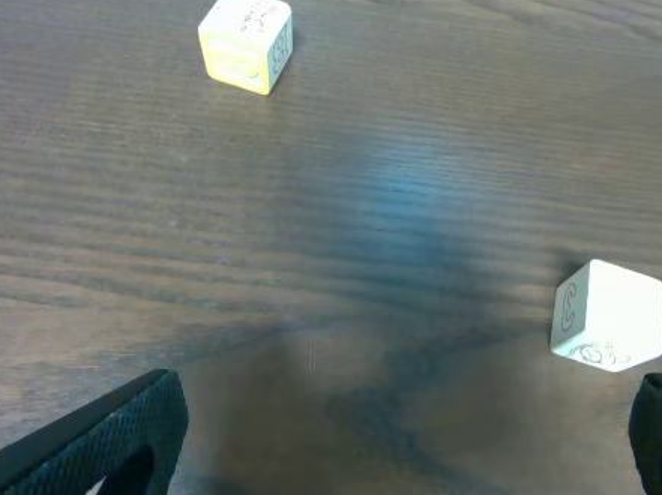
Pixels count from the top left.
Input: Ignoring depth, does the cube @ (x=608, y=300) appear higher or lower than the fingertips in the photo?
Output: Higher
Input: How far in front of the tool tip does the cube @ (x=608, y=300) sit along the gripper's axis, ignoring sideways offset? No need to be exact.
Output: 7 cm
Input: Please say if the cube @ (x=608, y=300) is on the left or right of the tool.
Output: Right
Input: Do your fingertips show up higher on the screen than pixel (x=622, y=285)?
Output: No
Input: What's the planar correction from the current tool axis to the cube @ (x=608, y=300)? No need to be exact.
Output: Right: 7 cm / down: 3 cm
